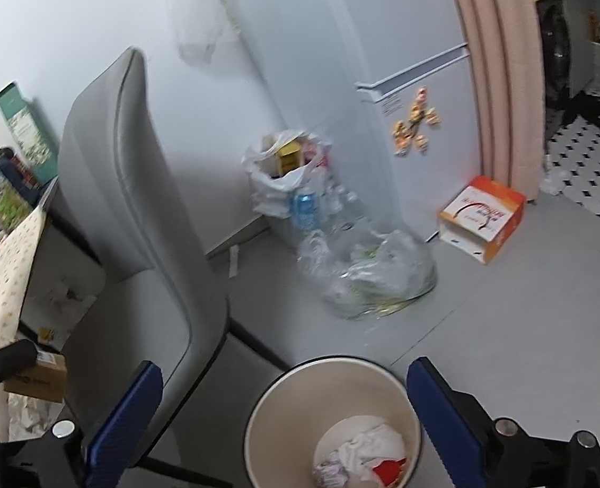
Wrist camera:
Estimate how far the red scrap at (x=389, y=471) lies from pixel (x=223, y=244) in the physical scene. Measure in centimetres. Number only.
107.7
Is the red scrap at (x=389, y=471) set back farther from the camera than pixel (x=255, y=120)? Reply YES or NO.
NO
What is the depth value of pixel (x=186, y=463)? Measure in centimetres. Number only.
77.0
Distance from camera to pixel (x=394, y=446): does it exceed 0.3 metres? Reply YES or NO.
YES
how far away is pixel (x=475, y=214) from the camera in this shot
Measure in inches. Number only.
36.5
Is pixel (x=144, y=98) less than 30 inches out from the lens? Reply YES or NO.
YES
